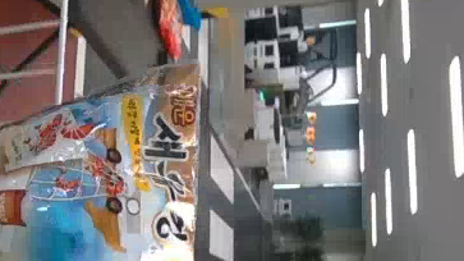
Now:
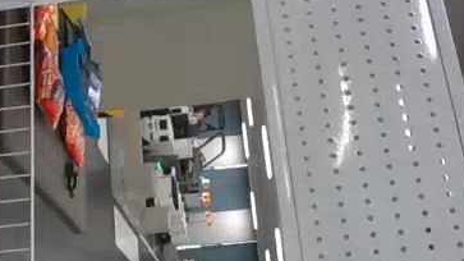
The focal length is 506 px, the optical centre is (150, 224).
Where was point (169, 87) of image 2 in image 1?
out of view
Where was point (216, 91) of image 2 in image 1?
out of view
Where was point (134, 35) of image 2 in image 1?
out of view
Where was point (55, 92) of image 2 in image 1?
out of view
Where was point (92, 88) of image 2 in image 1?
out of view
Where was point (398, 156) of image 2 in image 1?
out of view
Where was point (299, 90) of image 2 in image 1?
out of view
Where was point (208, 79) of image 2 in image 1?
out of view
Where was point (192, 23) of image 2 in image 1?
out of view
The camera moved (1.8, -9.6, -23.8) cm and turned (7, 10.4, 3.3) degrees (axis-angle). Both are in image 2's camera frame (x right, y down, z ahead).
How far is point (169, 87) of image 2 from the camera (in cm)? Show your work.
Match in image 1: out of view, so can't triangulate
Depth by eye ≈ 243.0 cm
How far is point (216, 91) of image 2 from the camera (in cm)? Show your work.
Match in image 1: out of view, so can't triangulate
Depth by eye ≈ 246.1 cm
